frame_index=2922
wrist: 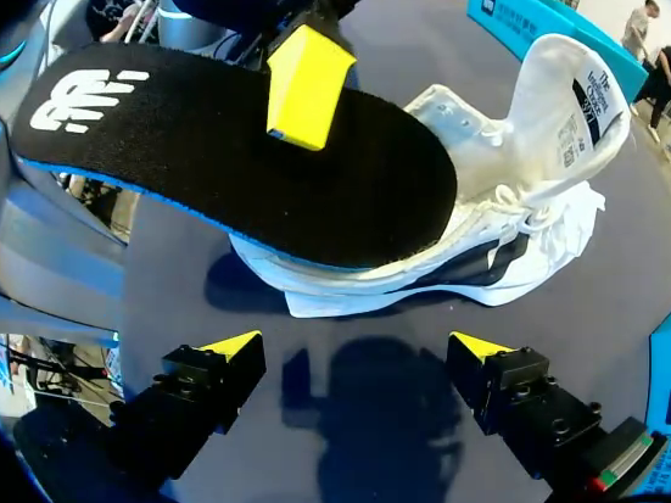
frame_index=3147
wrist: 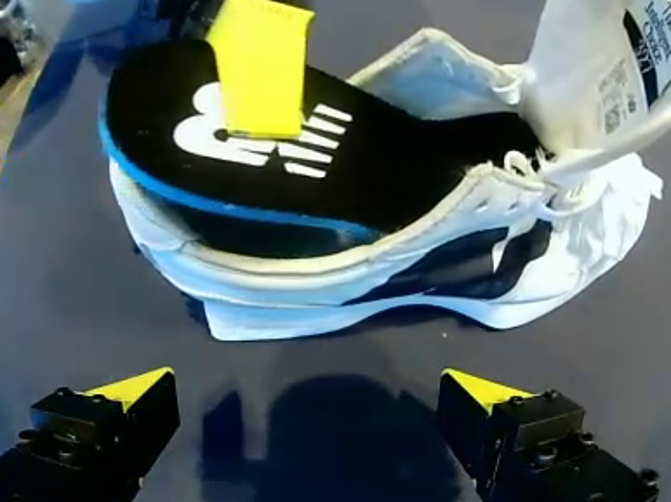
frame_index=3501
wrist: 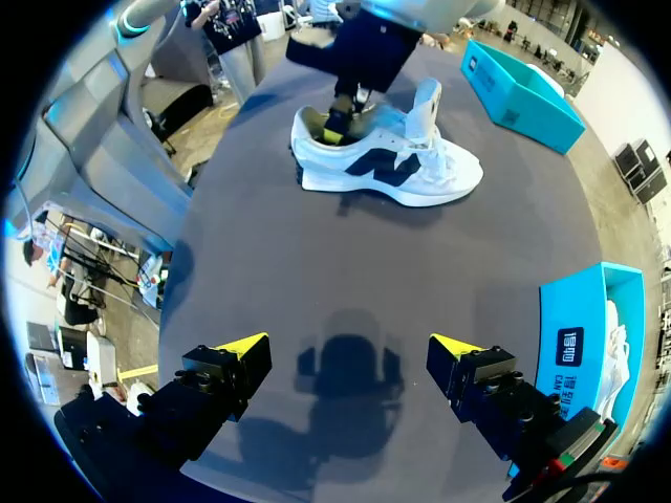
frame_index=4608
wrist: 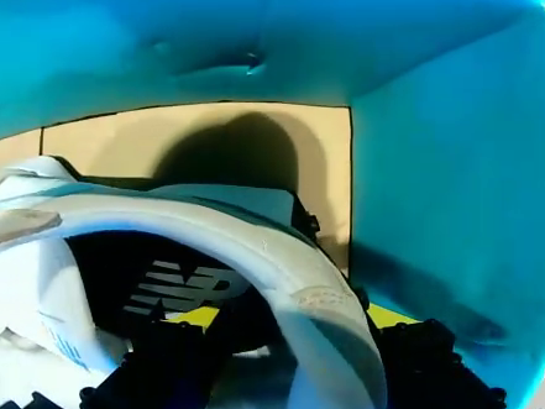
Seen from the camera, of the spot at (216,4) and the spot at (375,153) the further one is the spot at (375,153).
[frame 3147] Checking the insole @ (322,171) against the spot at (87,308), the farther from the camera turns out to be the spot at (87,308).
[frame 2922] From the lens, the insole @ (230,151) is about seven centimetres away.
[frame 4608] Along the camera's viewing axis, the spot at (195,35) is seven centimetres out.
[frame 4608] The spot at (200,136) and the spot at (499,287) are sixteen centimetres apart.
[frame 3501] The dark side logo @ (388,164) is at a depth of twenty-six centimetres.
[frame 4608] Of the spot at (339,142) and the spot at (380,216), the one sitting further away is the spot at (339,142).
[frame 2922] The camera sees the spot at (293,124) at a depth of seven centimetres.
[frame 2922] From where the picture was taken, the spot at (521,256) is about thirteen centimetres away.
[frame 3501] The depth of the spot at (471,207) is thirty-one centimetres.
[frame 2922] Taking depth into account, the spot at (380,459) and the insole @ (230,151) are twenty-two centimetres apart.
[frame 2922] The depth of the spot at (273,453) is sixteen centimetres.
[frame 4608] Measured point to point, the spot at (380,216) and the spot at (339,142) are five centimetres apart.
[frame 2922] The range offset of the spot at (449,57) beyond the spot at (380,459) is fourteen centimetres.
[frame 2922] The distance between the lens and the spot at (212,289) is twenty-two centimetres.
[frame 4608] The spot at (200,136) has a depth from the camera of fourteen centimetres.
